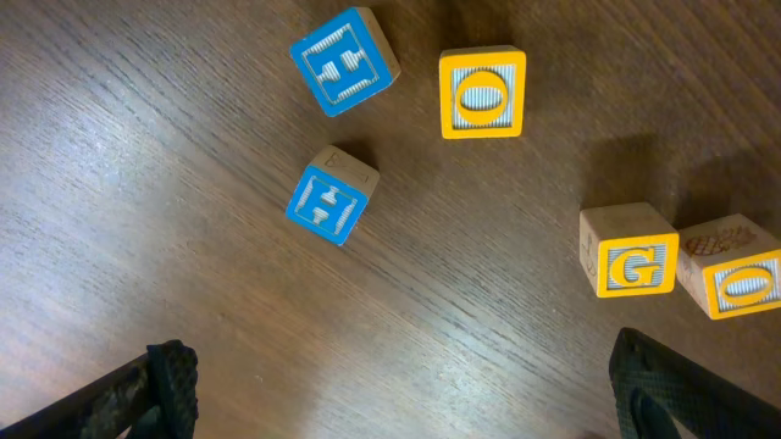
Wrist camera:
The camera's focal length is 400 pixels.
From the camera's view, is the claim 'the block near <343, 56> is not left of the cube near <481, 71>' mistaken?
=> Yes.
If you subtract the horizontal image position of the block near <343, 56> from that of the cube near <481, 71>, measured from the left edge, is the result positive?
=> Yes.
